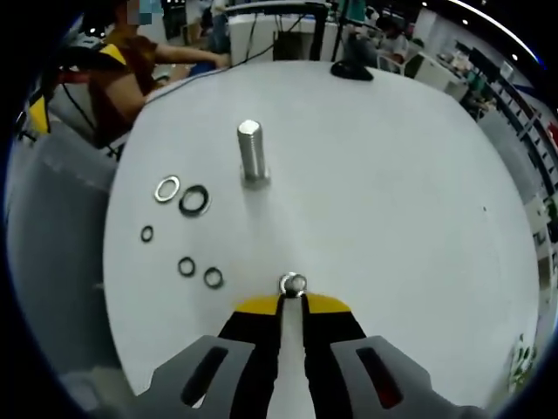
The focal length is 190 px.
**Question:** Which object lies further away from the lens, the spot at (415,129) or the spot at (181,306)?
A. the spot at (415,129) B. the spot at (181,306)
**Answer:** A

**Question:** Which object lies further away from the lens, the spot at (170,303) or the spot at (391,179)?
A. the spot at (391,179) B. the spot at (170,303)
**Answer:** A

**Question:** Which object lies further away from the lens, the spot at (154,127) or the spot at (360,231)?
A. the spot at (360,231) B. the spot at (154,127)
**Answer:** B

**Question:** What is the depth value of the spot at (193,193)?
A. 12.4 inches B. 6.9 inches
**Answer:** B

